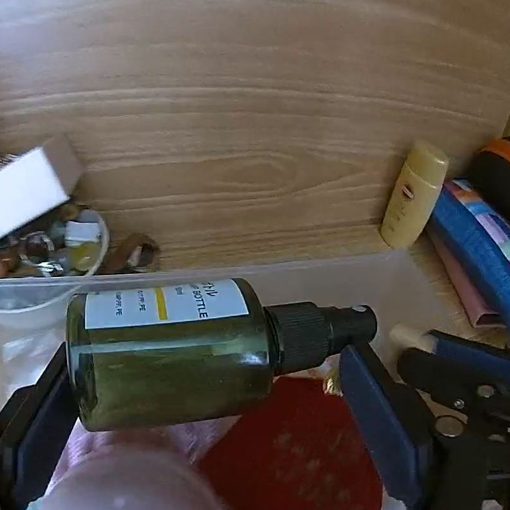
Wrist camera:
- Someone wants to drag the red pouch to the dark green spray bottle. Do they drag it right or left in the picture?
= left
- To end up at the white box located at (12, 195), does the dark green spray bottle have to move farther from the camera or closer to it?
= farther
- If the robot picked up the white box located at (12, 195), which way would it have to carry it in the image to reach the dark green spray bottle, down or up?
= down
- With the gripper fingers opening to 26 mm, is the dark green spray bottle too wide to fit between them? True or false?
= true
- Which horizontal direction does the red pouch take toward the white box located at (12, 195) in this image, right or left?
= left
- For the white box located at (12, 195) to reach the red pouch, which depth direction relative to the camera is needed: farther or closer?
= closer
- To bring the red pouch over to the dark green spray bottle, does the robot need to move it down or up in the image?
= up
